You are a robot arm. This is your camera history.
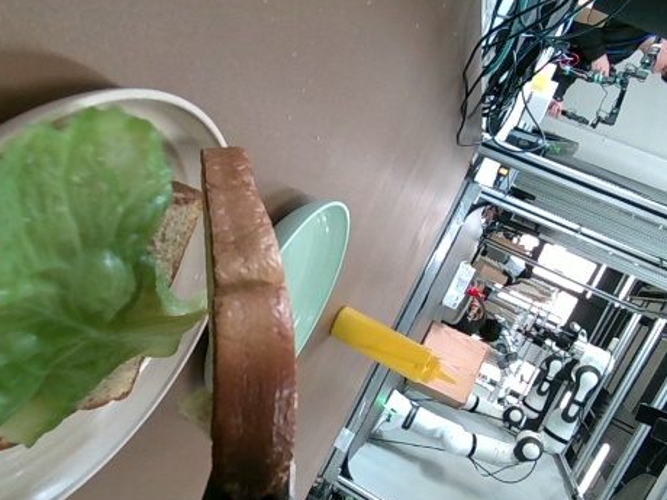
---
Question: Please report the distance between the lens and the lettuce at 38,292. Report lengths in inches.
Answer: 6.8

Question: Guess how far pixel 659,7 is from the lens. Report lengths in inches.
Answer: 37.5

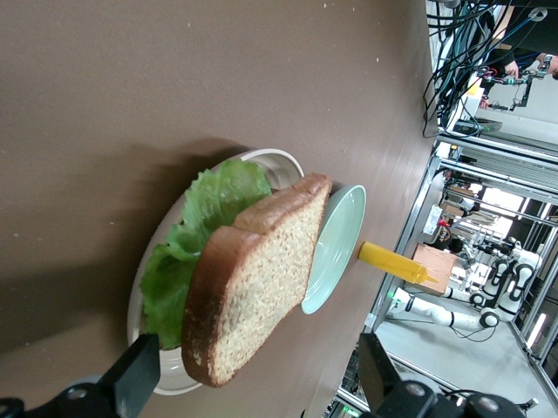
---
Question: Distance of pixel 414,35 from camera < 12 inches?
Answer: no

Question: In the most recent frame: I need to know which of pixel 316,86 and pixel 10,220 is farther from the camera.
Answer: pixel 316,86

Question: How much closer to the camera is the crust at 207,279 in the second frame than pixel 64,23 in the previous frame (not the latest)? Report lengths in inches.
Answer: 1.7

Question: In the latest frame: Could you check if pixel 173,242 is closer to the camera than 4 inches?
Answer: no

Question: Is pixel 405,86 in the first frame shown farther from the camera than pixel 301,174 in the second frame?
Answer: yes

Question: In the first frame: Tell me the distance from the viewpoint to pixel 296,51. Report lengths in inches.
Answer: 13.2

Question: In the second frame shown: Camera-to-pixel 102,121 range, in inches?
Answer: 6.1

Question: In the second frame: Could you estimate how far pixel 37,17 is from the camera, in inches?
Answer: 4.8

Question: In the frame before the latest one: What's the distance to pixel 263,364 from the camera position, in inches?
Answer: 4.7

